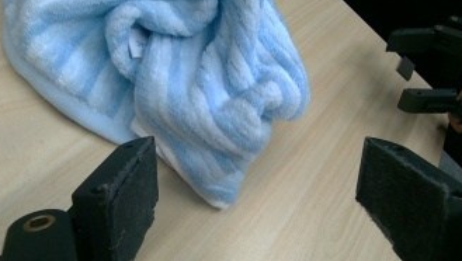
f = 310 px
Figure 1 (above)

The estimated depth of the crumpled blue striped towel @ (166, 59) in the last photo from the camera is 0.173 m.
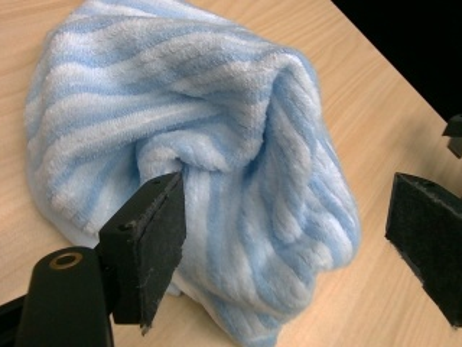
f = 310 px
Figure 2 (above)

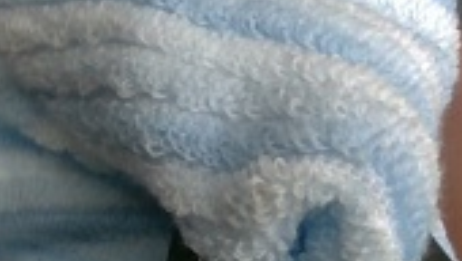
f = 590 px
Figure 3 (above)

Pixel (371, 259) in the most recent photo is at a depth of 0.071 m.
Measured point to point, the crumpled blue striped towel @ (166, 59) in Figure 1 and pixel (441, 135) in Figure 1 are 0.347 m apart.
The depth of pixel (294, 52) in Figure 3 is 0.078 m.
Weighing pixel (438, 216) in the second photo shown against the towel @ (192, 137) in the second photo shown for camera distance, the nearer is pixel (438, 216) in the second photo shown.
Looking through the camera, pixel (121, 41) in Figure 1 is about 0.170 m away.
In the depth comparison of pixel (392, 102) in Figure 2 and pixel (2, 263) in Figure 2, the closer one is pixel (2, 263) in Figure 2.
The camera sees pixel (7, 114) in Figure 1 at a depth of 0.161 m.
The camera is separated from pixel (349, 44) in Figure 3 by 0.077 m.
